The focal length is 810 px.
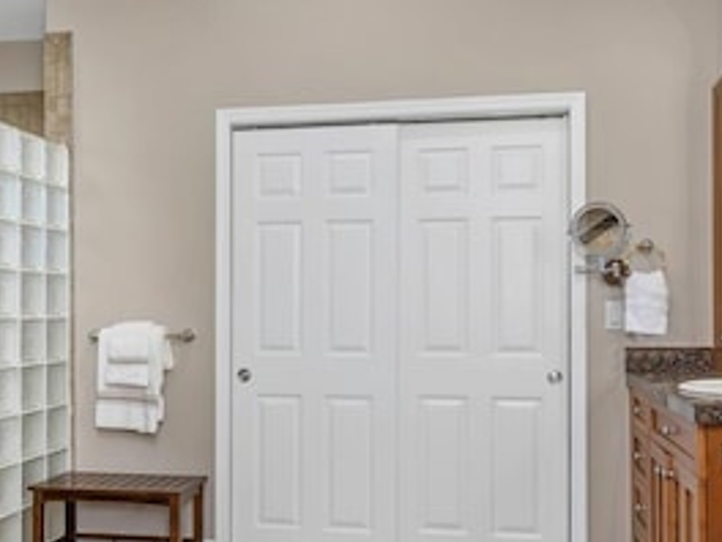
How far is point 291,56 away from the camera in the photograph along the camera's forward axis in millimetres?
3633

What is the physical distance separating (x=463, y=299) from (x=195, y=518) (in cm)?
152

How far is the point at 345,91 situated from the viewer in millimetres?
3586

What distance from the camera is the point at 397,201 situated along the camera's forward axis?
11.7ft

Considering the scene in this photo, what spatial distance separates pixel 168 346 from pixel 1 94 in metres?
2.15

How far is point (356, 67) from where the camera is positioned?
358cm

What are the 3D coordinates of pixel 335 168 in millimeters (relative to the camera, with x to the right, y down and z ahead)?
(-121, -449, 3596)

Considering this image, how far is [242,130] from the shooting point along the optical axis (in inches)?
145

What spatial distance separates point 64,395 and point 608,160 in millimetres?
2625

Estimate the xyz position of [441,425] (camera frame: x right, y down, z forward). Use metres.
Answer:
(0.35, 0.68, 3.51)

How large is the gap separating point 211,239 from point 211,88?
68 cm

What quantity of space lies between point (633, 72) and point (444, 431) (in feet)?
5.58

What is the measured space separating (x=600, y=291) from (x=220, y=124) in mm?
1811

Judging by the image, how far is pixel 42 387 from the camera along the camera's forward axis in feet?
11.6

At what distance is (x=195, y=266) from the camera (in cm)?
367

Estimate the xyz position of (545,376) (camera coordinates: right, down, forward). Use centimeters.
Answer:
(78, 45, 343)

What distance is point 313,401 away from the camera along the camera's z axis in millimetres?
3576

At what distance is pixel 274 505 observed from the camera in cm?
358
